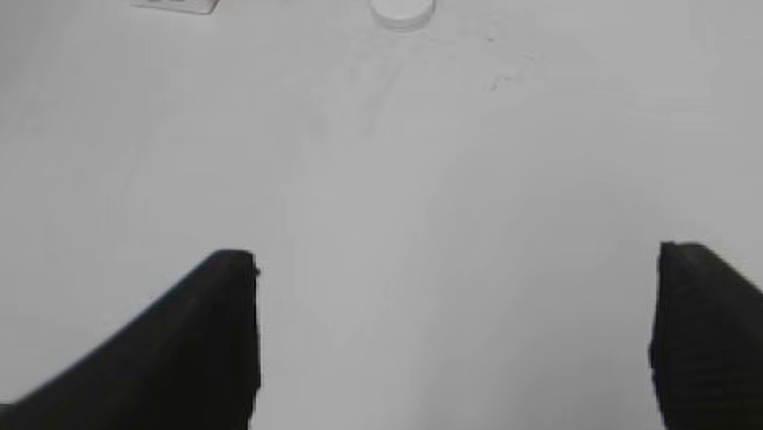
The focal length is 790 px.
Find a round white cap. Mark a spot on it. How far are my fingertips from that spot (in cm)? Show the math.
Where the fingertips would meet: at (459, 306), depth ~ 12.1 cm
Round white cap: at (404, 7), depth ~ 49.2 cm
Forward = object depth - fingertip depth = 49.2 - 12.1 = 37.1 cm
Right of the fingertips ~ -3.8 cm
Down from the fingertips ~ -10.7 cm
Straight-line distance = sqrt(forward**2 + right**2 + down**2) = sqrt(37.1**2 + (-3.8)**2 + (-10.7)**2) = 38.8 cm
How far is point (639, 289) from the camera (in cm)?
38.3
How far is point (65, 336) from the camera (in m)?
0.361
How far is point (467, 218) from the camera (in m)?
0.405
